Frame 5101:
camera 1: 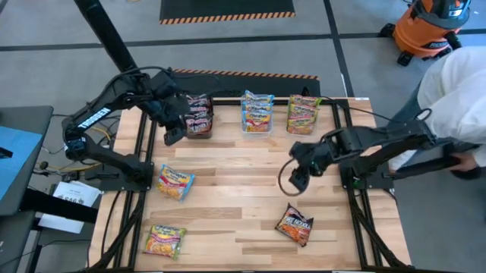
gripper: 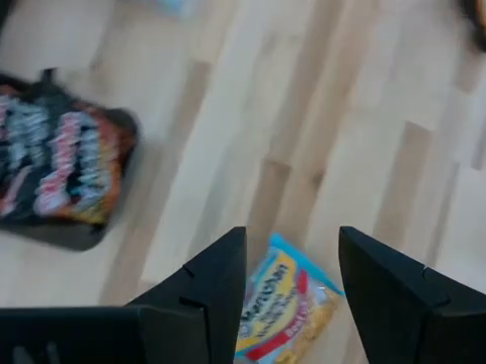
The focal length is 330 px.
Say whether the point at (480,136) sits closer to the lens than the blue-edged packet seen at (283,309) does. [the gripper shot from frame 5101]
no
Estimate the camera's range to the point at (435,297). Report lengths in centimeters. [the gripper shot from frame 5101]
I'd estimate 5.9 centimeters.
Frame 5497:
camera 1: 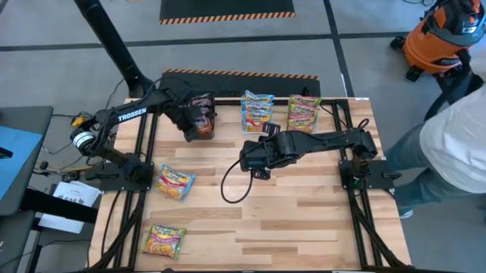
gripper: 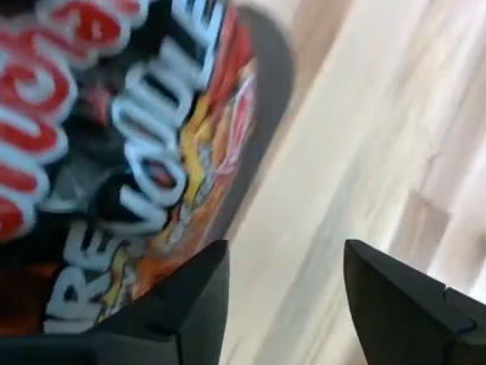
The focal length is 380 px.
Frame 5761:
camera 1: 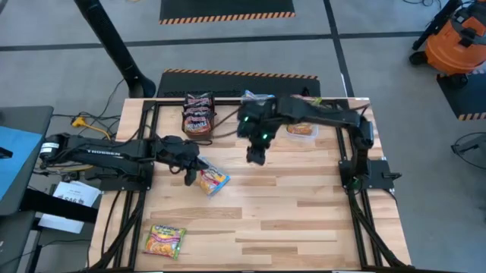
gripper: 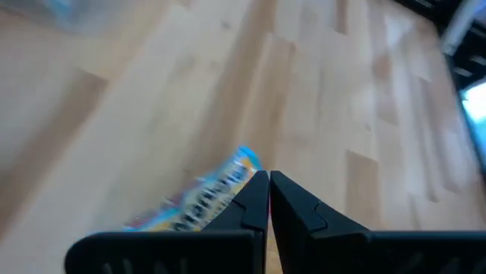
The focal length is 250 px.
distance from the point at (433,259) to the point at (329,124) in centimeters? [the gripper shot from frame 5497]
approx 11.8 centimeters
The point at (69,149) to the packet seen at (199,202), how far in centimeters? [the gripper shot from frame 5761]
roughly 12.0 centimeters
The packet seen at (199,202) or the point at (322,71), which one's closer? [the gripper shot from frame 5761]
The packet seen at (199,202), I think.
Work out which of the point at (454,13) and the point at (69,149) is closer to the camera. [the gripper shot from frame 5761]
It looks like the point at (69,149) is nearer.
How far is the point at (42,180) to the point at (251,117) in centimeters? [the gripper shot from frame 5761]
Close to 19.5 centimeters.
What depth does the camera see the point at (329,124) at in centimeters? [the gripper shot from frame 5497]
It's 22.8 centimeters away.
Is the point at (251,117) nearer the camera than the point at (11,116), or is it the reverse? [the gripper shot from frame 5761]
The closer one is the point at (11,116).
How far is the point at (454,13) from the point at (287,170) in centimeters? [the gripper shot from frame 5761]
Estimated: 60.7 centimeters.
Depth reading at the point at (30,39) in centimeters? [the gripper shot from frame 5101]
Looks like 37.9 centimeters.
